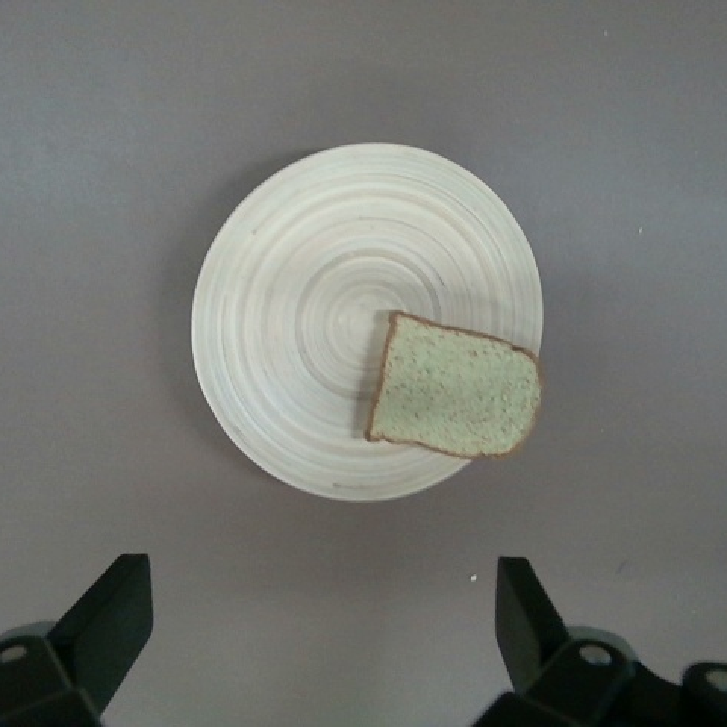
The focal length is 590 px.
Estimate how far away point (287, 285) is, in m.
0.49
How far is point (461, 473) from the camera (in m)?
0.60
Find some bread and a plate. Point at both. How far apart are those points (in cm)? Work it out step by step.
Bread: at (458, 393), depth: about 51.7 cm
Plate: at (364, 230), depth: about 49.4 cm
Offset across the image: about 16.0 cm
Depth offset = 51.7 - 49.4 = 2.3 cm
Straight-line distance = sqrt(offset across the image^2 + depth offset^2) = sqrt(16.0^2 + 2.3^2) = 16.2 cm
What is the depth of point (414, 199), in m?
0.48
